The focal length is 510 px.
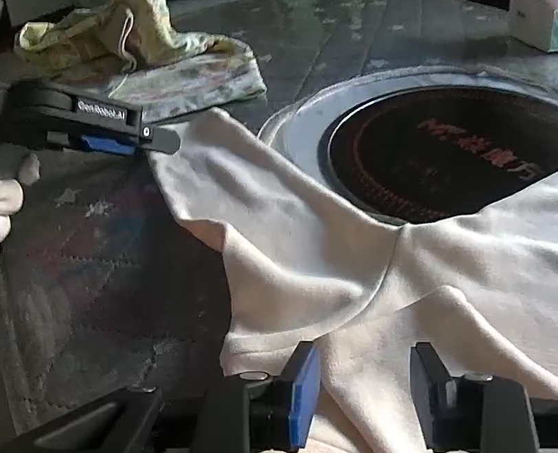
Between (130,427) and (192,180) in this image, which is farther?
(192,180)

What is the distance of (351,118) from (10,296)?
298 mm

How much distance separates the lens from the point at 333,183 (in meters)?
0.346

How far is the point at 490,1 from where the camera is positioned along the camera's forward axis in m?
2.334

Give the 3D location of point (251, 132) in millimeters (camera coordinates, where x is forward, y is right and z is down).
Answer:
(416, -23, -77)

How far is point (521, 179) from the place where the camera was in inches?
12.75

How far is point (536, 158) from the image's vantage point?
34.1 centimetres

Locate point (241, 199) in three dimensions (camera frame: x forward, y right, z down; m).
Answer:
(0.326, -0.024, -0.017)

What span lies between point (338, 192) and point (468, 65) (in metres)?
0.257

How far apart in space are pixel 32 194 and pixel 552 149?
414mm

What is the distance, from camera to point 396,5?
0.696 metres

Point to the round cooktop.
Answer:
(460,160)

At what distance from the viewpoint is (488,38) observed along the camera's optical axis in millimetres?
548

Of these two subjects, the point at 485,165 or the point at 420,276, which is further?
the point at 485,165

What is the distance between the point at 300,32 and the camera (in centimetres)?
62.2

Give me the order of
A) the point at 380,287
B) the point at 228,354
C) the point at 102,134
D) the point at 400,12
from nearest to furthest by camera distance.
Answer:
the point at 228,354 < the point at 380,287 < the point at 102,134 < the point at 400,12

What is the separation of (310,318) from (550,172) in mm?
216

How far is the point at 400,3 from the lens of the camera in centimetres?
69.5
